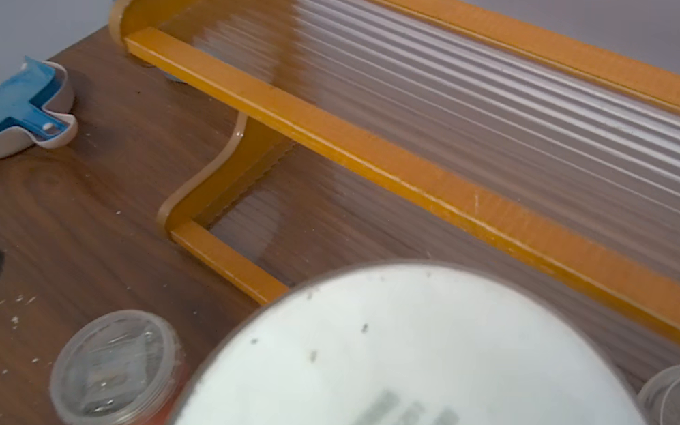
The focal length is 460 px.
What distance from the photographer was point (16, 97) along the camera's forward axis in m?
0.53

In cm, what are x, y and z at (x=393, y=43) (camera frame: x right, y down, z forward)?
(3.7, -10.0, 30.3)

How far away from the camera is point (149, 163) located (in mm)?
499

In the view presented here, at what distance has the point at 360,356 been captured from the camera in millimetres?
84

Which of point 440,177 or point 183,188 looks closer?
point 440,177

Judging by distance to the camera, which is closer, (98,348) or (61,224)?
(98,348)

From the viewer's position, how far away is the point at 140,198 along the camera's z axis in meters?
0.47

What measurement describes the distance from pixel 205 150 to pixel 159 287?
0.523 feet

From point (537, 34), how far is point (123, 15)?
259 millimetres

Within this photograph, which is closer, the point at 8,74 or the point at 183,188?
the point at 183,188

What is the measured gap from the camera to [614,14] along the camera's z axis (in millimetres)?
433

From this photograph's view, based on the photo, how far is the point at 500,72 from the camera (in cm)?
27.5

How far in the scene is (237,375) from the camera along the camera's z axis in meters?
0.08

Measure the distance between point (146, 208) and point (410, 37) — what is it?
293 millimetres

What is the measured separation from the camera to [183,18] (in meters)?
0.34

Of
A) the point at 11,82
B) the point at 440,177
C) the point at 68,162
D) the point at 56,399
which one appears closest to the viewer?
the point at 440,177

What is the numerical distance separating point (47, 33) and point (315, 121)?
20.99 inches

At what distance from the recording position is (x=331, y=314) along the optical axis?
0.09m

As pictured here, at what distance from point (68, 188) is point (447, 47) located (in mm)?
392

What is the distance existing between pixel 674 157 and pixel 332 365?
22.8 cm

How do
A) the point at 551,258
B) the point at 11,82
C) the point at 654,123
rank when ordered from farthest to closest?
the point at 11,82 → the point at 654,123 → the point at 551,258

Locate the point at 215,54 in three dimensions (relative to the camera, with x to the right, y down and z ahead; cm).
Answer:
(-7.6, -9.2, 31.1)

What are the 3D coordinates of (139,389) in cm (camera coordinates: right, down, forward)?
(-11.5, 9.7, 27.2)
